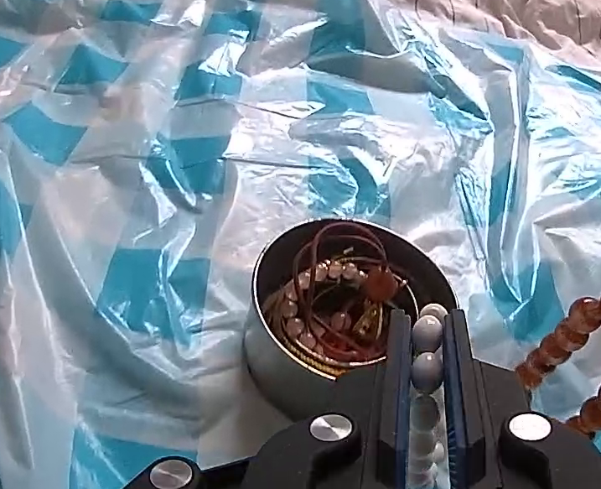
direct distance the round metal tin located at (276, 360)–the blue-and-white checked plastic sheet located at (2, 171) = 0.190 m.
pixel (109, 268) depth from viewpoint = 0.262 m.
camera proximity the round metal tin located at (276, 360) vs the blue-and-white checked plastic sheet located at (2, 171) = The round metal tin.
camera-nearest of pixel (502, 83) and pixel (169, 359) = Pixel (169, 359).
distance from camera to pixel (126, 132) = 0.345 m.
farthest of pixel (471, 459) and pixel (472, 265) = Pixel (472, 265).
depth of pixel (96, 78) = 0.391 m.
